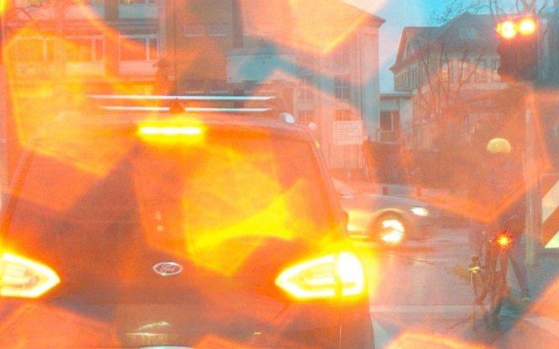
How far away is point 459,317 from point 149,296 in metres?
8.34

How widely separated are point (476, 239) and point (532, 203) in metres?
0.70

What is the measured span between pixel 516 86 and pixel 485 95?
349mm

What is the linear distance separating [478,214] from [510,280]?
76 cm

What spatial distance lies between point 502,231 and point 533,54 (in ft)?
6.04

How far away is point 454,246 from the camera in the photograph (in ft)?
41.5

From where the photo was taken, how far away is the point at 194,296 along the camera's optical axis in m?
4.72

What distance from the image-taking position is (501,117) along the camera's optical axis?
12.7m

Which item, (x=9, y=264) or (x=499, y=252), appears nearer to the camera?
(x=9, y=264)

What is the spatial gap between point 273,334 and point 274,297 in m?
0.14

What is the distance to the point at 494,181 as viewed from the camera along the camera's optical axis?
41.4 feet

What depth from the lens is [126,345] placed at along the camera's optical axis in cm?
466

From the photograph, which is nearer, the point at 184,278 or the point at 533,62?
the point at 184,278

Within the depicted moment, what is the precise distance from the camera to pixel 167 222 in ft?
15.4

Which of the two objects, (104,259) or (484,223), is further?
(484,223)

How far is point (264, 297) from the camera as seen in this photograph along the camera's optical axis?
4.70 metres

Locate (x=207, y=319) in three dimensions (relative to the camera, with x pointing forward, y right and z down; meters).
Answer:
(4.67, -0.28, 0.55)

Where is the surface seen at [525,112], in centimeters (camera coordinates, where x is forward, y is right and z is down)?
(1258, 263, -64)

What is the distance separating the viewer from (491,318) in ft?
41.3

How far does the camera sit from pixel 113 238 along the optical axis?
476 centimetres

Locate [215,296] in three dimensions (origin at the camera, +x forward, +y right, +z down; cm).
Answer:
(471, -26, 47)
